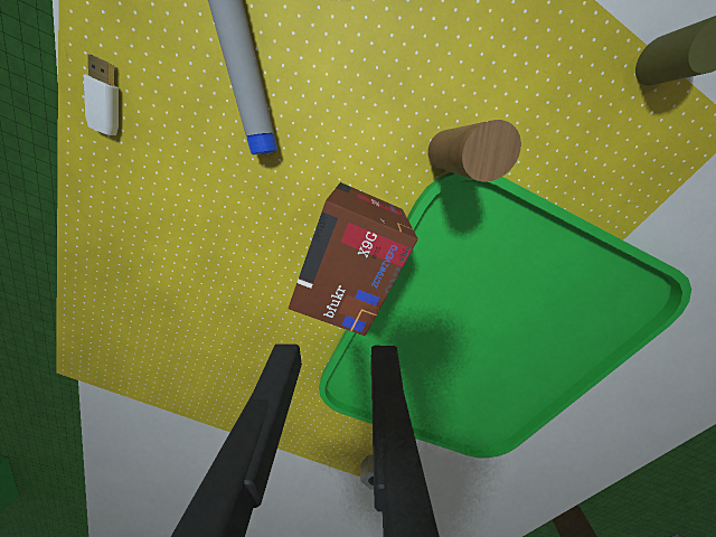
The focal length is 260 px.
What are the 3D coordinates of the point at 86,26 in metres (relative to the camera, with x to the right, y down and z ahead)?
(-0.164, -0.147, 0.155)

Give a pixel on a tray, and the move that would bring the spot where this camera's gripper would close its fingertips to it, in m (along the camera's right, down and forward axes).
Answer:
(503, 316), offset (0.138, 0.012, 0.138)

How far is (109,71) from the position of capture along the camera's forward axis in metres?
0.159

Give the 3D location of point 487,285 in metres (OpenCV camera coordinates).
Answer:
(0.109, 0.015, 0.217)

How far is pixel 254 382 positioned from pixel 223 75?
27.7cm

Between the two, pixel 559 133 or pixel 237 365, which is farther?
pixel 237 365

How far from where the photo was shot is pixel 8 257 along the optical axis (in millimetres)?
946

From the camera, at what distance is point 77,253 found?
222 millimetres

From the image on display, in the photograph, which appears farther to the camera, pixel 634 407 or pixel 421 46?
pixel 634 407

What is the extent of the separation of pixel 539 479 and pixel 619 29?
0.472 meters

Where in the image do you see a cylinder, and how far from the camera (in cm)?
(477, 150), 11.0 cm

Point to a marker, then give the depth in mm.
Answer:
(244, 74), 148 mm

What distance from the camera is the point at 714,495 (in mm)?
1420

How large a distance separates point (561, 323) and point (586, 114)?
6.54 inches

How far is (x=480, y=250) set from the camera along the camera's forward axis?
0.666 ft

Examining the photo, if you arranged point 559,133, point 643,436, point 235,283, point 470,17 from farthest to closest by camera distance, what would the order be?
point 643,436 > point 235,283 > point 559,133 > point 470,17

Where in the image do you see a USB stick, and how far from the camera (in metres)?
(101, 96), 0.163 metres

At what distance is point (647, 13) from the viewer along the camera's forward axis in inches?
5.63

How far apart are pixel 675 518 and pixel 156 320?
2.870 metres

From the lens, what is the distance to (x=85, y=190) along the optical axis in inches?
7.81

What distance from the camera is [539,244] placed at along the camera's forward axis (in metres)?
0.199

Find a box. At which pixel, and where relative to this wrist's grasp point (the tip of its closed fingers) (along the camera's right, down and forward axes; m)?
[352,260], offset (0.005, -0.035, 0.046)
